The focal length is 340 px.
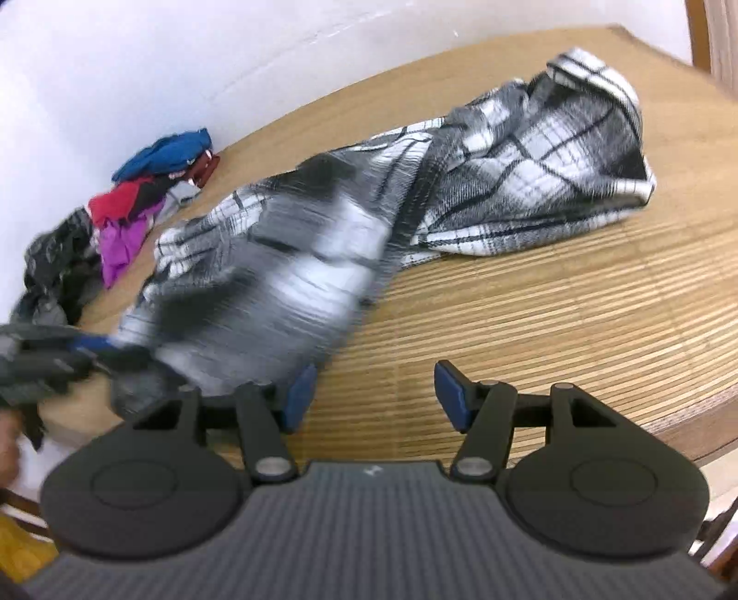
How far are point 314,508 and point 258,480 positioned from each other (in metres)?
0.014

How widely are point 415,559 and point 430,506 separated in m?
0.012

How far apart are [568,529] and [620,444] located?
0.096 feet

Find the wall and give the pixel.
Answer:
(138,69)

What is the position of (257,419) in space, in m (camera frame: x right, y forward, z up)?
(-0.029, 0.078, -0.025)

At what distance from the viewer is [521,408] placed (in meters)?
0.089

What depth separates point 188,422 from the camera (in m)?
0.071

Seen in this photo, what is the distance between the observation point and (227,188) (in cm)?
56.6

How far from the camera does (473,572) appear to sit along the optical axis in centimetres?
3.8

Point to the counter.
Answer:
(553, 323)

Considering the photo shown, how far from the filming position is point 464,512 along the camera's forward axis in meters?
0.050

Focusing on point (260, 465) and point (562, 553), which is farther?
point (260, 465)

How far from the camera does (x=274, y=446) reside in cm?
6.8

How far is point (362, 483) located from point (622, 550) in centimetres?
4.8

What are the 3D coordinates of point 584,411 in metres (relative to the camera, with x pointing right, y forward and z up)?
(0.057, 0.079, -0.026)

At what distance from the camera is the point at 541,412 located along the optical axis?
0.087 m

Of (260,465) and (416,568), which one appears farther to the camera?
(260,465)

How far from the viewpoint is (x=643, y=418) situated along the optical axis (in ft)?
0.424
